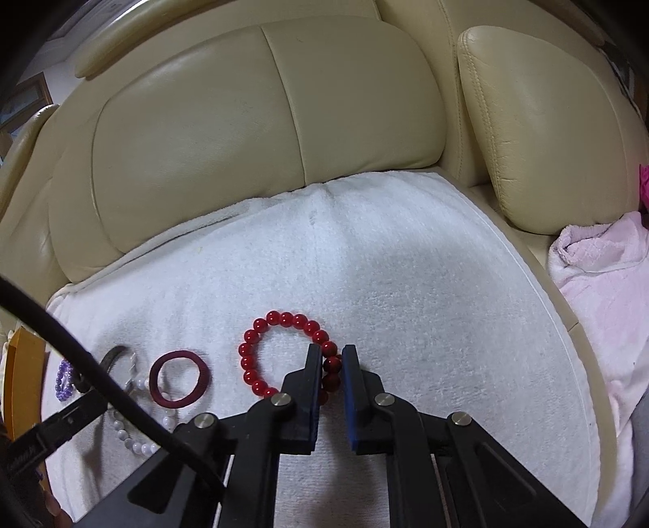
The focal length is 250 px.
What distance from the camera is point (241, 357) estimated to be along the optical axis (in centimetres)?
15.0

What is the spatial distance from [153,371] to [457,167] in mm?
453

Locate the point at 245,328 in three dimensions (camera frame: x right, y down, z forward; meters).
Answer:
(-0.057, 0.029, 0.163)

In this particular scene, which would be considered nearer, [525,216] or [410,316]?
[410,316]

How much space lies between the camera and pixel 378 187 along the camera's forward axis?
0.24 m

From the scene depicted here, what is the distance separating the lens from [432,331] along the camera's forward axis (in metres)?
0.14

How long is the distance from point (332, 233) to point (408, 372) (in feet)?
0.41

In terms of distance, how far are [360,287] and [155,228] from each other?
25.6 cm

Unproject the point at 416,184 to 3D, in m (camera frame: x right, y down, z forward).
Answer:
(0.096, -0.112, 0.246)

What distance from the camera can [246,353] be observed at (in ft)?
0.47

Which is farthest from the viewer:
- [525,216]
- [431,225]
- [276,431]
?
[525,216]

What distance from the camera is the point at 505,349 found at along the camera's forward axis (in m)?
0.12

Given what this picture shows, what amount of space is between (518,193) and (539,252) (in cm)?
7.7

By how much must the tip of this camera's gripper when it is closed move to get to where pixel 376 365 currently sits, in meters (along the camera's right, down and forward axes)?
(0.026, 0.008, 0.004)

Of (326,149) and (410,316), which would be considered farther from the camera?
(326,149)

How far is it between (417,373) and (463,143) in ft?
1.15

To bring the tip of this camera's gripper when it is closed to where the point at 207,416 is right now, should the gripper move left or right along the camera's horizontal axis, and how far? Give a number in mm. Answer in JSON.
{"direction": "left", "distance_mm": 41}

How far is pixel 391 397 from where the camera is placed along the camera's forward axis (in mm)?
78

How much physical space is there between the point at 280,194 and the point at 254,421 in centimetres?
24.4

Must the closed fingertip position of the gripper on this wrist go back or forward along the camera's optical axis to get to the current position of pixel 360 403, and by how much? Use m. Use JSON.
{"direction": "back", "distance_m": 0.053}

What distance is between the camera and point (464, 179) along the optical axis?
1.085 ft

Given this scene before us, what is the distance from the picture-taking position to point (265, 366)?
144mm

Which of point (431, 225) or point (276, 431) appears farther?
point (431, 225)

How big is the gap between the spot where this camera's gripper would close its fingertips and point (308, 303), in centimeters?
4.8

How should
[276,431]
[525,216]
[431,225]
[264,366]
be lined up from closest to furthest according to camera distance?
1. [276,431]
2. [264,366]
3. [431,225]
4. [525,216]

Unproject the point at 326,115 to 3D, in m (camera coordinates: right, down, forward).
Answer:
(-0.003, -0.186, 0.226)

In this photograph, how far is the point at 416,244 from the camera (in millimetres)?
184
